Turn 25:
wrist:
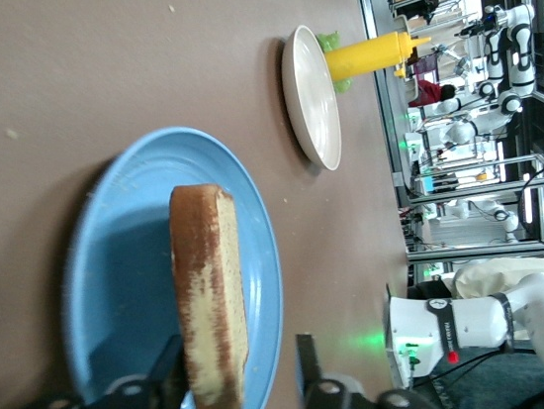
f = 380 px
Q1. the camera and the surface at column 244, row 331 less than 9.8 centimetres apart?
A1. No.

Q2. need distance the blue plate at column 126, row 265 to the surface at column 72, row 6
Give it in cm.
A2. 14.0 centimetres.

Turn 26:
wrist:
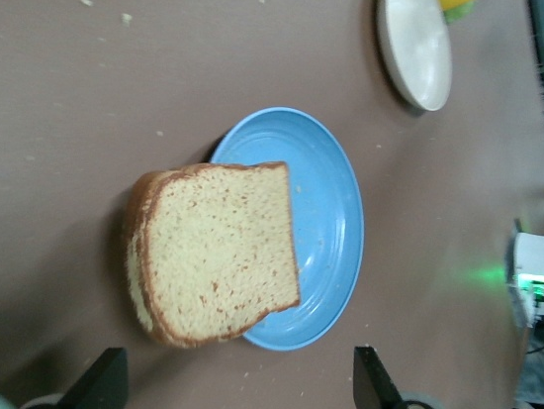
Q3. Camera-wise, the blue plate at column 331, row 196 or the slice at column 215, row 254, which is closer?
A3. The slice.

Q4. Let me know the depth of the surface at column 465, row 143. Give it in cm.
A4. 70.8 centimetres.

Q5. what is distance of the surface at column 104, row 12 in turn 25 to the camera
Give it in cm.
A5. 22.3 centimetres.

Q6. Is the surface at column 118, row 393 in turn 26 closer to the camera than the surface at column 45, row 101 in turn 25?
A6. Yes.

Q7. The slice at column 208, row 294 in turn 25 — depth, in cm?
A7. 13.8 centimetres.

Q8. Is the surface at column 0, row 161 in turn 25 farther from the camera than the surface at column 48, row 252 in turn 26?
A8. No.

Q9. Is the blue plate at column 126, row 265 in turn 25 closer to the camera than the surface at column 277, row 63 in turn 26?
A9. Yes.

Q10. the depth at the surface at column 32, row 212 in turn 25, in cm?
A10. 16.4 centimetres.

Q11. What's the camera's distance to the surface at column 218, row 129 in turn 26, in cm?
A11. 30.5 centimetres.

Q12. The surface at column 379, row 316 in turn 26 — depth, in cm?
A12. 45.6 centimetres.

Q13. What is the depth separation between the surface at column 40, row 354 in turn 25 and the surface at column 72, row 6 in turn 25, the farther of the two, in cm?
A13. 4.5 centimetres.

